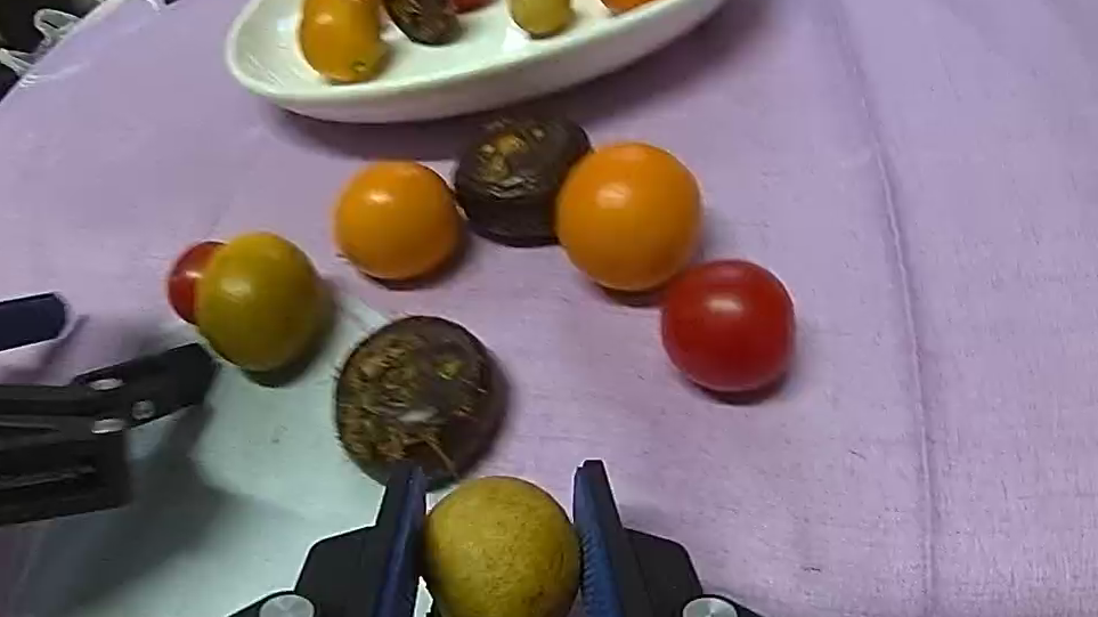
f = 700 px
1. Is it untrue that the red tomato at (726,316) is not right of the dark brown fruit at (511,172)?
yes
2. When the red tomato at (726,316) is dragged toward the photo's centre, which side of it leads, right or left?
left
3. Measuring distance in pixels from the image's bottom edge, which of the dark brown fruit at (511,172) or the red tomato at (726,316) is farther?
the dark brown fruit
